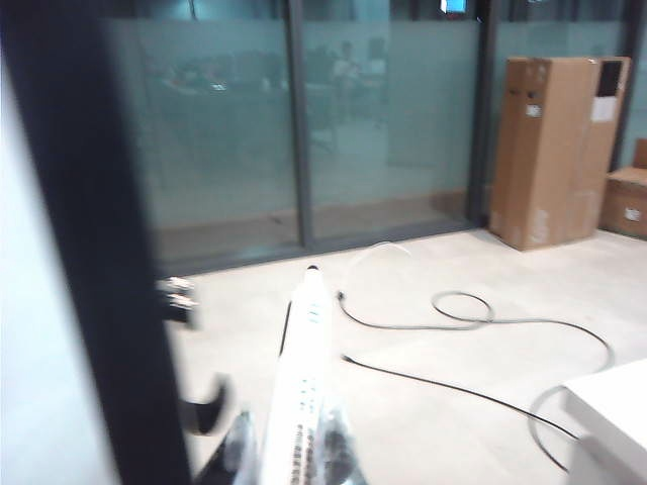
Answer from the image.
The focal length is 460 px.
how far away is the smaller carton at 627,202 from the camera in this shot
8.8 feet

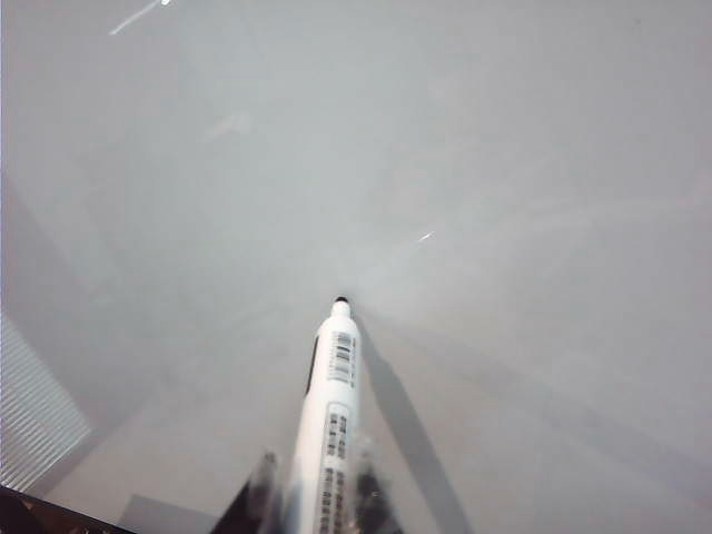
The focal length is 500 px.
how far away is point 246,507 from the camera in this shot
0.3 feet

